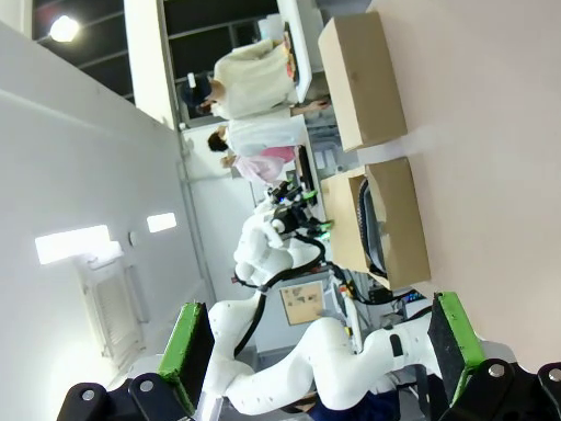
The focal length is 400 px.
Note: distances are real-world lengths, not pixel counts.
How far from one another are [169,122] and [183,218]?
1.44 meters

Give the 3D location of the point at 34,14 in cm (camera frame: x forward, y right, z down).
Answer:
(500.2, -396.4, -309.1)

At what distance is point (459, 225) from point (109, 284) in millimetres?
2935

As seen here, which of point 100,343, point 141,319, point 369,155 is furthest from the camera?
point 141,319

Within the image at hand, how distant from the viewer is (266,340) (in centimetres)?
529.4

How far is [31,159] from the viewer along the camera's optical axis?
2.19 m

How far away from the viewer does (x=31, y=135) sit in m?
2.23

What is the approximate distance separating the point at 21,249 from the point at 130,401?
2.34 metres

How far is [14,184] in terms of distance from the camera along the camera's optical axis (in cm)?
198.3

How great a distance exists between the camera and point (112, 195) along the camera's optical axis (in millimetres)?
3380

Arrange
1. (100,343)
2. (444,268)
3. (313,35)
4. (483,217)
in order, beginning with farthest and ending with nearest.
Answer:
(100,343), (313,35), (444,268), (483,217)

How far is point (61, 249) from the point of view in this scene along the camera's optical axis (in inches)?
93.59

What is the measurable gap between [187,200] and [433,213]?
5595 millimetres

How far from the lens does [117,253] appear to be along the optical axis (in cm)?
323.5

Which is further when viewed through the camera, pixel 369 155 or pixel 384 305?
pixel 384 305

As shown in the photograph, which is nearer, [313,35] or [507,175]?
[507,175]

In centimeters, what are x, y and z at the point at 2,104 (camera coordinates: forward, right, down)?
(193.7, -167.2, -62.4)

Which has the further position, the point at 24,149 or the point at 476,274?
the point at 24,149

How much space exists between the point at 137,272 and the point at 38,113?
5.764 ft

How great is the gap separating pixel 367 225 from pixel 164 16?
6580 millimetres

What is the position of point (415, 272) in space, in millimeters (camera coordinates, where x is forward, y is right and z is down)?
(718, 254, 117)

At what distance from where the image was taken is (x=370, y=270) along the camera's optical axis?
0.87 metres

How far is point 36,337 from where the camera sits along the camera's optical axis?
1.86 metres
